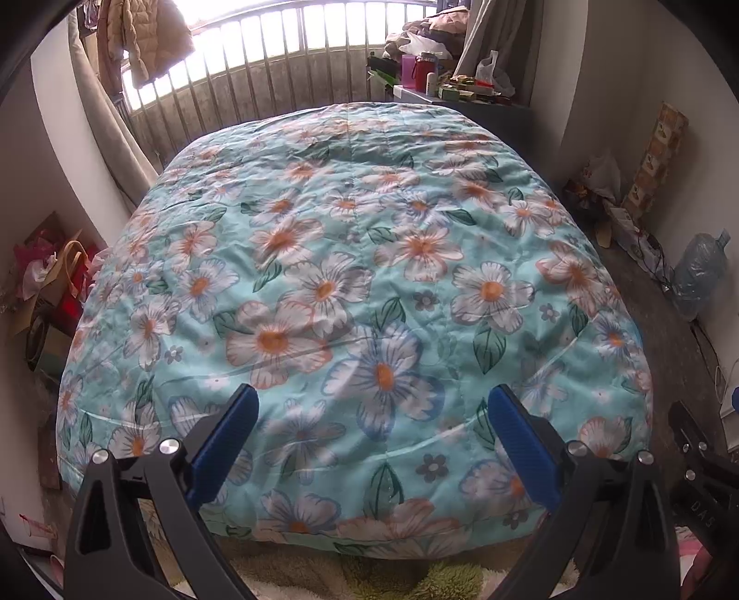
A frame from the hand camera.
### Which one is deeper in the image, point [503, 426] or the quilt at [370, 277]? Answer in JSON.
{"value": "quilt at [370, 277]"}

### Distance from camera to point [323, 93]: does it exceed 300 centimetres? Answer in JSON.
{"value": false}

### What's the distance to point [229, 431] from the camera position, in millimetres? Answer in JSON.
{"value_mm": 82}

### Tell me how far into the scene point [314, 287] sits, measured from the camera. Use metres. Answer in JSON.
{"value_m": 0.198}

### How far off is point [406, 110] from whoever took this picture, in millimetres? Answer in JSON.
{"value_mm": 401}

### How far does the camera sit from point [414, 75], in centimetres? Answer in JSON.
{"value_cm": 83.0}

